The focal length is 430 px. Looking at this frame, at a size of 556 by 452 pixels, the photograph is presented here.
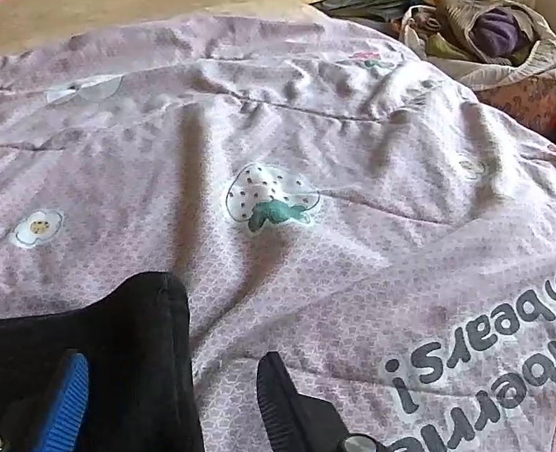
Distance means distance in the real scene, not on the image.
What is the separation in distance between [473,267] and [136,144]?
23.2cm

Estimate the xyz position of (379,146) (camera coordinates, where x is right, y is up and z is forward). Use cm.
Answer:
(7.4, 5.6, 30.1)

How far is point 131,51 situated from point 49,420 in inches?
16.90

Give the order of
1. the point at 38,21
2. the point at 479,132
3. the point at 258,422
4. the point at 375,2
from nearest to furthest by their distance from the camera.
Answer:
the point at 258,422
the point at 479,132
the point at 38,21
the point at 375,2

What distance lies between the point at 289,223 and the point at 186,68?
237 mm

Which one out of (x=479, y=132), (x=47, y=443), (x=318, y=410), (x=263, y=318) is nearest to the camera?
(x=47, y=443)

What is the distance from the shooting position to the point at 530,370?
0.17 m

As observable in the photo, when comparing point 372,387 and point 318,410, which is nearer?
point 318,410

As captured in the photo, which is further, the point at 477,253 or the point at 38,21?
the point at 38,21

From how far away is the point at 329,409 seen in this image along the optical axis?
93mm

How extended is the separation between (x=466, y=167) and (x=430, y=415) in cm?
18.9

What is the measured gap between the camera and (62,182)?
25.4 centimetres

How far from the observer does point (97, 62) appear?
405mm

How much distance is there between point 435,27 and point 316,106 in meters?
1.09

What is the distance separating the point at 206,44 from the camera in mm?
440

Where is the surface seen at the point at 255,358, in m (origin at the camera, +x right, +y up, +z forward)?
(-0.008, -0.052, 0.165)

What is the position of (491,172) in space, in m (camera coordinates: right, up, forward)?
(0.154, 0.039, 0.278)

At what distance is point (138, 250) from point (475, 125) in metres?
0.29

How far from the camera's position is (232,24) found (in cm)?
47.1

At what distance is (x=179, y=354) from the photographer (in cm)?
13.6

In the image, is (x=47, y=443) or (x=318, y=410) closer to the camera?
(x=47, y=443)

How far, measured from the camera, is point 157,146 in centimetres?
28.7

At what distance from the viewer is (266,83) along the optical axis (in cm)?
38.2
